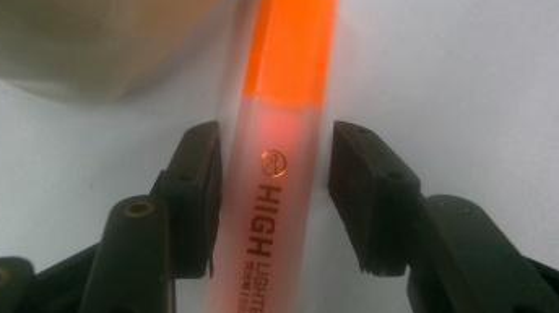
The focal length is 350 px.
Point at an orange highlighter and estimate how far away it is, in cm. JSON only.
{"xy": [267, 185], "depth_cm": 9.5}
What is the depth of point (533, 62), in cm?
11.6
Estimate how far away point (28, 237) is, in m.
0.106
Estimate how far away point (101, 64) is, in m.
0.083
